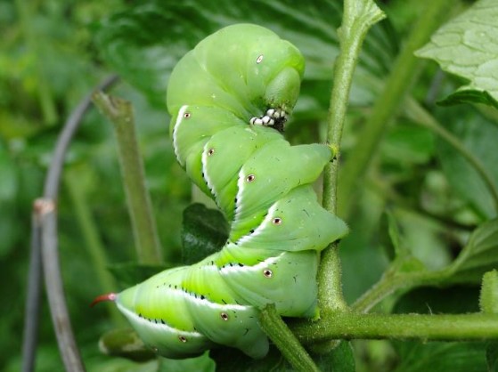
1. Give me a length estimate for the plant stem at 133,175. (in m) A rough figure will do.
0.03
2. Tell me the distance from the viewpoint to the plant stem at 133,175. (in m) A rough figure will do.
0.20
